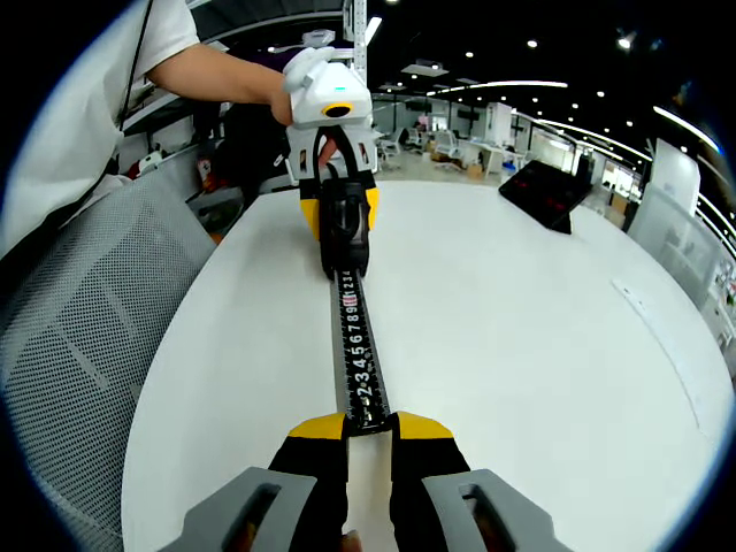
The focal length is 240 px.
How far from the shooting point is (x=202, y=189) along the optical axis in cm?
90.4

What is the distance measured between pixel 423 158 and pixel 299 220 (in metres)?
4.482

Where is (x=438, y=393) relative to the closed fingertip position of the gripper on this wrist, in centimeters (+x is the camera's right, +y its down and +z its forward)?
(3.9, 0.3, 1.8)

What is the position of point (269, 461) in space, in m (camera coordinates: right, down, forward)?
(-0.058, 0.096, 0.106)

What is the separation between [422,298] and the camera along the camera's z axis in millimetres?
214

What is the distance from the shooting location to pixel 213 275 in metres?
0.245

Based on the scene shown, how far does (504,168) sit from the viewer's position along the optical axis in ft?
11.673

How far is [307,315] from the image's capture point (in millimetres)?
197

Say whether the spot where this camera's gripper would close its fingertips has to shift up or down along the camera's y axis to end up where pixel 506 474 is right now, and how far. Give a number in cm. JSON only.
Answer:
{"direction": "down", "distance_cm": 4.4}

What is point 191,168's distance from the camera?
0.810 meters

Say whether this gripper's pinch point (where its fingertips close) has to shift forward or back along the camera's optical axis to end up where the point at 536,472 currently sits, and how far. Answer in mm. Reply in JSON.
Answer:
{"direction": "back", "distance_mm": 33}

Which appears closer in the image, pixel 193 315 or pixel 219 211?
pixel 193 315

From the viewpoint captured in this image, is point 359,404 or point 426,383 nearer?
point 359,404

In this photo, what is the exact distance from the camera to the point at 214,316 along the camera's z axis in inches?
7.60

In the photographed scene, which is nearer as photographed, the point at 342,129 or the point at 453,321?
the point at 453,321

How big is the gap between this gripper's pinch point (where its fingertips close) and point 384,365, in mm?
38

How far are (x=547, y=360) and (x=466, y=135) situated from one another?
5732 mm

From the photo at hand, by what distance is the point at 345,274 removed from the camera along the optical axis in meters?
0.212

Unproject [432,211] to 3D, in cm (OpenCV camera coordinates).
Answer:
(10.1, -13.4, 37.5)

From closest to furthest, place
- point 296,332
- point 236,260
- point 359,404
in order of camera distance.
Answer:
1. point 359,404
2. point 296,332
3. point 236,260

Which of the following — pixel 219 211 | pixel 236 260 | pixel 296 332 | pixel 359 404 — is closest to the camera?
pixel 359 404

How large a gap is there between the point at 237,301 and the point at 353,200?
14.5 centimetres

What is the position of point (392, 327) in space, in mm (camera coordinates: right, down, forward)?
(17, 27, 188)

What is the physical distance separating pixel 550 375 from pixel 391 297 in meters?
0.153

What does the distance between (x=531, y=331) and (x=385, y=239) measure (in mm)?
198

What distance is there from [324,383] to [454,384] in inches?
3.39

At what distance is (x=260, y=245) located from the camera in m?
0.294
